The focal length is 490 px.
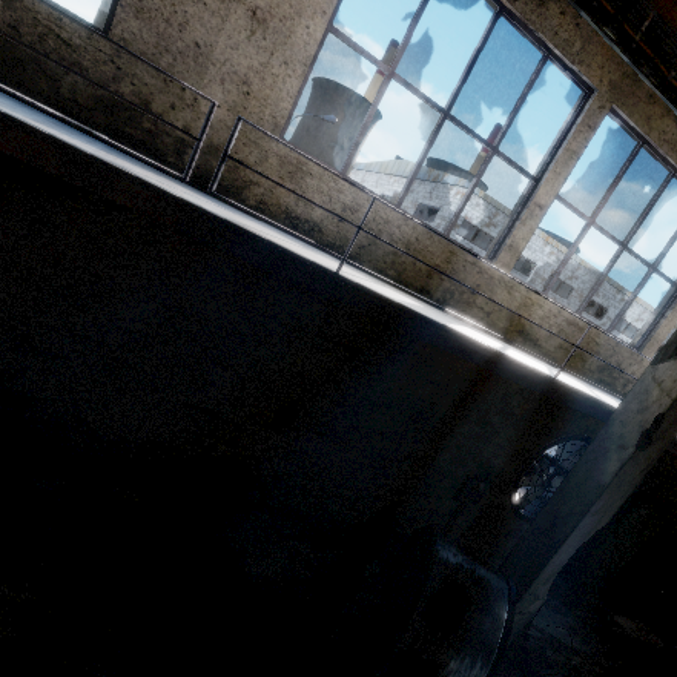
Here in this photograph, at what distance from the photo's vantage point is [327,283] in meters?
4.29

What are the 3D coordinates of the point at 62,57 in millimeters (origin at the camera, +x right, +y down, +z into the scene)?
(-2784, -2782, 5003)

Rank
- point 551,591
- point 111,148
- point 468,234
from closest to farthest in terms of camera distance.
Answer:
1. point 111,148
2. point 551,591
3. point 468,234

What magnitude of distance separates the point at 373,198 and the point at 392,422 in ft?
16.0

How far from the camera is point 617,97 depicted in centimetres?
751

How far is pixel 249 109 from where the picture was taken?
5.80 metres

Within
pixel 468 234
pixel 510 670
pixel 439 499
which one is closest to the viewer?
pixel 510 670

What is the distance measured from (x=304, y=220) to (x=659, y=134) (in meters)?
5.60

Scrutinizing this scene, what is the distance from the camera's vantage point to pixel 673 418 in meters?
5.58

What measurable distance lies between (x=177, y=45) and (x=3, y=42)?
5.37ft

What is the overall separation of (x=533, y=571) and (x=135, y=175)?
6035 mm

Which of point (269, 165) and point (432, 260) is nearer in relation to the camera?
point (269, 165)

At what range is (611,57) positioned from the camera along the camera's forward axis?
7.25m

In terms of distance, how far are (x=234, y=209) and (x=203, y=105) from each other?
1.14 m

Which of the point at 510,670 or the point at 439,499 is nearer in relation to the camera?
the point at 510,670

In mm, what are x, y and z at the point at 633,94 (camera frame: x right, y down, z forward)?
(4087, -3370, 7584)

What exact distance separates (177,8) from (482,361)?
4.78 meters

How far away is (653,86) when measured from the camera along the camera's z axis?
299 inches

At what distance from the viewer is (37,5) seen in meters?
4.81

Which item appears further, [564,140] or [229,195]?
[564,140]

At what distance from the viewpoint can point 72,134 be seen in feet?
13.9

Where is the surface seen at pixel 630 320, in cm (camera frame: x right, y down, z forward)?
(2374, -125, 4260)

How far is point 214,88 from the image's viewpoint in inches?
220
